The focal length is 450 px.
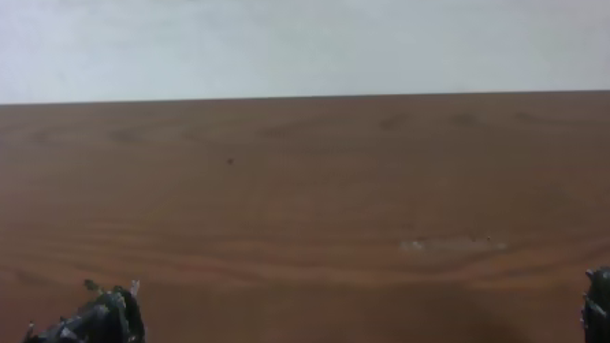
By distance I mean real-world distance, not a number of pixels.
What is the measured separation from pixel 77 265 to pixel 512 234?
0.35 meters

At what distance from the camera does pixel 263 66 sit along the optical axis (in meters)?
0.60

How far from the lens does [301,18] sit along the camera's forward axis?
1.845ft

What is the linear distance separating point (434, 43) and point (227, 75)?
0.921 feet

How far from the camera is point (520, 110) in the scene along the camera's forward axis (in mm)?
532

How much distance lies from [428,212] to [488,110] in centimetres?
23.0

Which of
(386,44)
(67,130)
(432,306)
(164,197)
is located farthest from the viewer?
(67,130)

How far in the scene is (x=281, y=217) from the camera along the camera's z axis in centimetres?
40.3

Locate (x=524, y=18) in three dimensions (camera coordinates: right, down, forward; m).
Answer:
(0.271, -0.189, 0.515)

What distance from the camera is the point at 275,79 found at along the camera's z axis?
0.61 meters

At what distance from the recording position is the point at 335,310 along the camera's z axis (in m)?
0.31

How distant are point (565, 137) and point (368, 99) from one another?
0.25 metres

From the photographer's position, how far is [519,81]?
0.55m

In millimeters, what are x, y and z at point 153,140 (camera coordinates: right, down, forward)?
(-181, -39, 560)

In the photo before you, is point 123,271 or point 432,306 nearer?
point 432,306

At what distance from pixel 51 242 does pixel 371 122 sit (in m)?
0.35

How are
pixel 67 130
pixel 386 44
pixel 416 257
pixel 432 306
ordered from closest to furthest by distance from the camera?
pixel 432 306, pixel 416 257, pixel 386 44, pixel 67 130

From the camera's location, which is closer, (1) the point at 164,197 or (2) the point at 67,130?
(1) the point at 164,197

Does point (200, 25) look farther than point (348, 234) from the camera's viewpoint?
Yes

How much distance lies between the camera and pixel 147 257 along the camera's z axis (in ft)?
1.24

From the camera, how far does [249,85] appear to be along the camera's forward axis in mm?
621

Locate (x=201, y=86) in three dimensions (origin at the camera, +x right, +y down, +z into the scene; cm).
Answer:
(-14.2, -11.9, 63.5)

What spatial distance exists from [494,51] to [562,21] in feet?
0.29
